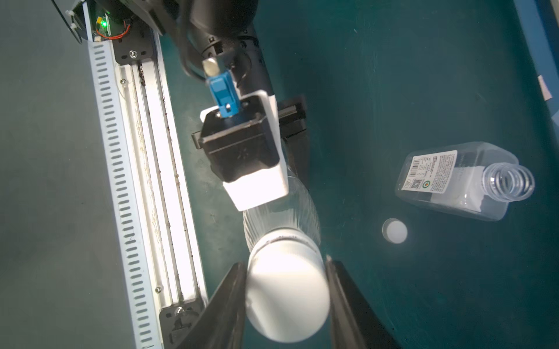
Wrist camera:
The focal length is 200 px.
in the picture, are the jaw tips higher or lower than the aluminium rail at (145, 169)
lower
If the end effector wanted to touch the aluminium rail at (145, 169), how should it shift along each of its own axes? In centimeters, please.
25.3 to the left, 8.0 down, 25.0 forward
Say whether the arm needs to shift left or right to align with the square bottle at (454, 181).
right
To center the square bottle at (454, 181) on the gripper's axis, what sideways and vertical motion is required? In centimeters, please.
21.8 to the right, 4.5 down
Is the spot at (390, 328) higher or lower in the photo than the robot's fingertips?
lower
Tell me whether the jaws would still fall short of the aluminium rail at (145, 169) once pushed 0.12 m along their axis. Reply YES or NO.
YES
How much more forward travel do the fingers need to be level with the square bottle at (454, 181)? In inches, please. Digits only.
6.1
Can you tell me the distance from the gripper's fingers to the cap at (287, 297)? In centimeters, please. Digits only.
1.0
